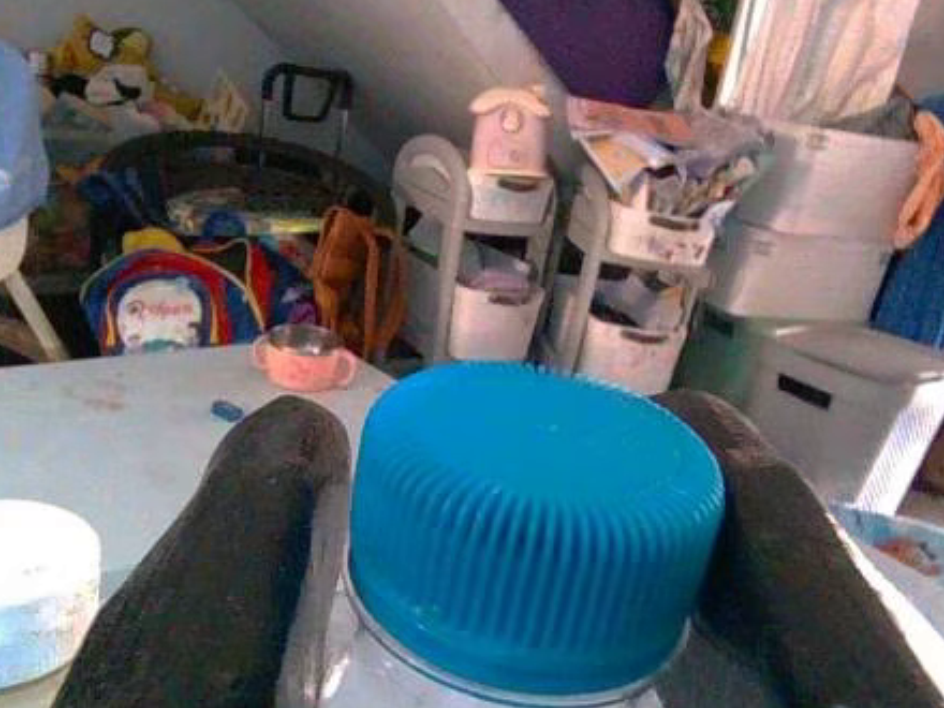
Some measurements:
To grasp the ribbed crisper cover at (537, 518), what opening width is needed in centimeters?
2.9 cm

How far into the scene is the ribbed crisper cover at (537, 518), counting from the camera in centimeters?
6.4 cm

